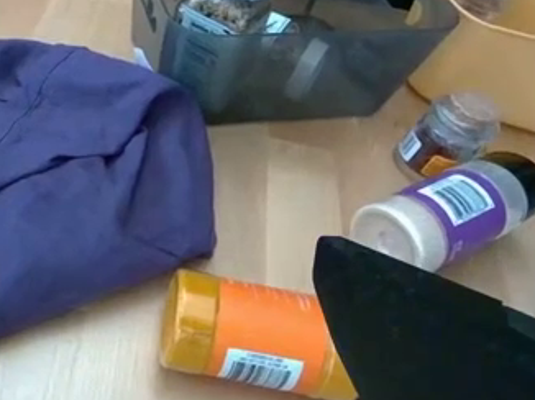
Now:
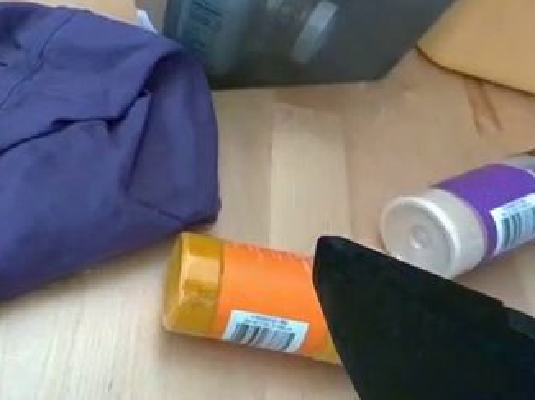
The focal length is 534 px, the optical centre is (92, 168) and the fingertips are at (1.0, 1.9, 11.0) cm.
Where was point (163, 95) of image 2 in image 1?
[159, 132]
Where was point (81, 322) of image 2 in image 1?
[78, 360]
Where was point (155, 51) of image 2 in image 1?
[151, 89]
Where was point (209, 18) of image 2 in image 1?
[204, 57]
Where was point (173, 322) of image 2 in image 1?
[169, 359]
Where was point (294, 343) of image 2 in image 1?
[290, 381]
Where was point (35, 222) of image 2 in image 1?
[32, 258]
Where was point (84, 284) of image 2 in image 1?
[81, 322]
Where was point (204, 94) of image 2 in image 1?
[199, 130]
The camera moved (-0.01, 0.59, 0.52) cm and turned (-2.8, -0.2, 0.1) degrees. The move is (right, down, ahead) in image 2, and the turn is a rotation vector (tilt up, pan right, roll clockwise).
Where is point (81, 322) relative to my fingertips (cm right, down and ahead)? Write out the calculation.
In image 1: (78, 360)
Lens distortion: small
Without the rotation = (78, 360) rotated by (2.8, 0.2, -0.1) degrees = (80, 331)
Parallax in y = 331 − 322 = 9 px, too small to triangulate
Depth by eye ≈ 26.3 cm
Right of the camera = (x − centre x) × depth ÷ focal length = (81 − 92) × 26.3 ÷ 534 = -0.5 cm
Down from the camera = (y − centre y) × depth ÷ focal length = (322 − 168) × 26.3 ÷ 534 = 7.6 cm
From the fingertips = (right, down, depth) − fingertips = (-0.5, 7.6, 26.3) − (1.0, 1.9, 11.0) = (-1.5, 5.7, 15.3) cm
Between the fingers? no
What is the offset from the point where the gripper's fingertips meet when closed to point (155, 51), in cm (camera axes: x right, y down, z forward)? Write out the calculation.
In image 1: (151, 89)
Lens distortion: small
Without the rotation = (151, 89) rotated by (2.8, 0.2, -0.1) degrees = (153, 62)
Parallax in y = 62 − 51 = 11 px
Pixels from centre = 62 − 168 = -106 px
Depth = (focal length × move down − pixels from centre × move ahead) ÷ parallax = (534 × 0.59 − (-106) × 0.52) ÷ 11 = (315.06 − (-55.12)) ÷ 11 = 370.18 ÷ 11 = 33.7 cm
Right of the camera = (x − centre x) × depth ÷ focal length = (155 − 92) × 33.7 ÷ 534 = 4.0 cm
Down from the camera = (y − centre y) × depth ÷ focal length = (51 − 168) × 33.7 ÷ 534 = -7.4 cm
From the fingertips = (right, down, depth) − fingertips = (4.0, -7.4, 33.7) − (1.0, 1.9, 11.0) = (3.0, -9.3, 22.7) cm
Between the fingers? no
